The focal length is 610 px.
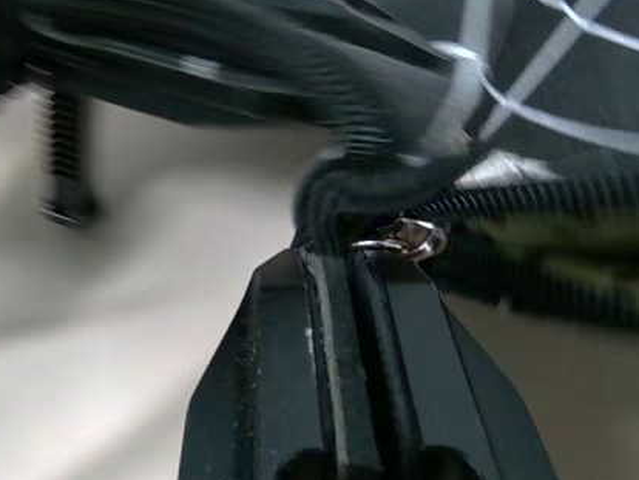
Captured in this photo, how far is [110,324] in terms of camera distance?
0.150 metres

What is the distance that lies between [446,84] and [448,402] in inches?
2.10

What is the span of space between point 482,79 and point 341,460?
75mm

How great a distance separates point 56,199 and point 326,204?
96 millimetres

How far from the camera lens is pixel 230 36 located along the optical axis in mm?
95

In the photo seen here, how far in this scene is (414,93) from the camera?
9.2 cm

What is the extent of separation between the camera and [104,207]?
16.6 cm

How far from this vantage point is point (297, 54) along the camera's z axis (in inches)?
3.64

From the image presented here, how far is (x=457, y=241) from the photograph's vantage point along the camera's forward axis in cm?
9.6

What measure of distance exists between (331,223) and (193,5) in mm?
41

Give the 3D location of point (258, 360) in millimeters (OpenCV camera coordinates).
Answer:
(-7, 13, 65)

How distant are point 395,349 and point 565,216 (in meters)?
0.039

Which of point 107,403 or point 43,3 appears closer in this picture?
point 43,3

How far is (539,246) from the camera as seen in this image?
9.5 centimetres

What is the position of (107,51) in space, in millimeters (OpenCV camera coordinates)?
(-37, -32, 101)

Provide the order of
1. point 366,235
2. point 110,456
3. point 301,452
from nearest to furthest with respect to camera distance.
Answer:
point 301,452, point 366,235, point 110,456

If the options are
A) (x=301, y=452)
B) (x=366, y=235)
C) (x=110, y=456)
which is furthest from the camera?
(x=110, y=456)

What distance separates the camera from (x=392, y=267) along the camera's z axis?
78 millimetres

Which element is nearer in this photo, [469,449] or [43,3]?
[469,449]

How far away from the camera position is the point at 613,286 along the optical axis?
9.7 centimetres

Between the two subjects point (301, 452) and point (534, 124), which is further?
point (534, 124)

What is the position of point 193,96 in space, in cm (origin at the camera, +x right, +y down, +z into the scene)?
(-2.2, -2.5, 10.4)
